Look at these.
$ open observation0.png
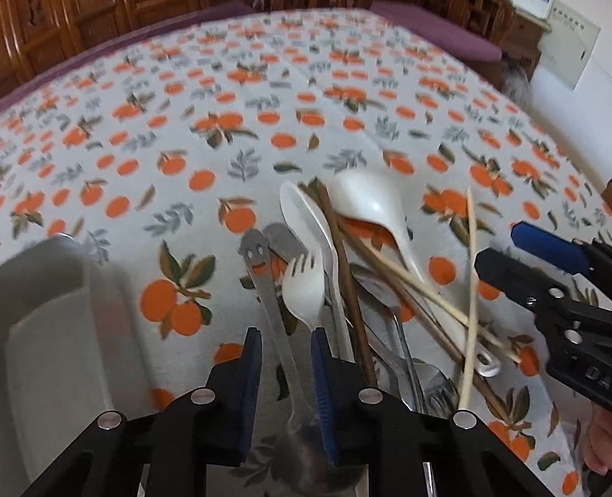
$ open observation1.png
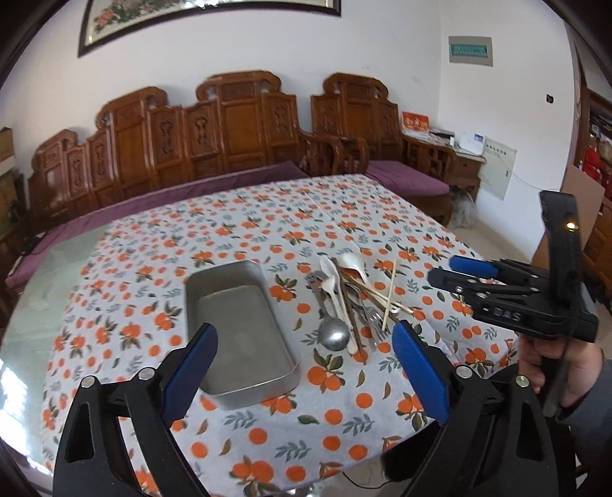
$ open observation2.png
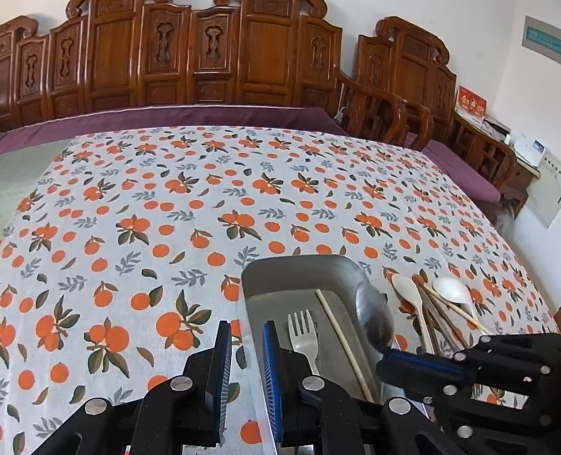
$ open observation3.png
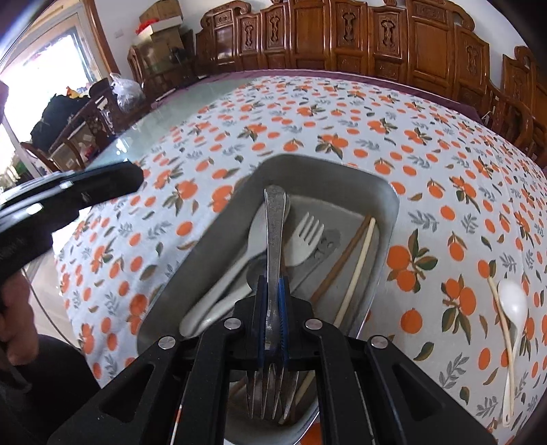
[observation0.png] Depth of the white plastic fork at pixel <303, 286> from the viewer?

6.4 inches

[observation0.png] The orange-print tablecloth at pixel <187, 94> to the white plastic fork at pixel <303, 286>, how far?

10.3 inches

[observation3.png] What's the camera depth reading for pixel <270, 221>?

6.0 inches

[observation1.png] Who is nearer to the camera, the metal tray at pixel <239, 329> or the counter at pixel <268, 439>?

the counter

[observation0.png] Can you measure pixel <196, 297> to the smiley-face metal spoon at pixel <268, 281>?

1.7 inches

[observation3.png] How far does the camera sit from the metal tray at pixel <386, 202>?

6.1 inches

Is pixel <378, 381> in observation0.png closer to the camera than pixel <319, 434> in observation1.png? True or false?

true

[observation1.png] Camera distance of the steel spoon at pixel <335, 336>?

12.3 inches

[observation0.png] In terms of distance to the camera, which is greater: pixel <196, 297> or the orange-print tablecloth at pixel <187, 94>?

the orange-print tablecloth at pixel <187, 94>

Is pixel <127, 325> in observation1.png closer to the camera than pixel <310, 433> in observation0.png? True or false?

false

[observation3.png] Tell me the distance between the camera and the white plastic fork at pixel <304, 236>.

7.0 inches

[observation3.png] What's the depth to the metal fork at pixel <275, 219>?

6.0 inches

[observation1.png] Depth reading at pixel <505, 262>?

7.3 inches

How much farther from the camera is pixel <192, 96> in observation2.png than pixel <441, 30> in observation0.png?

12.9 inches

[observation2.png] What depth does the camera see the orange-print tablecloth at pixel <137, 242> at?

12.3 inches

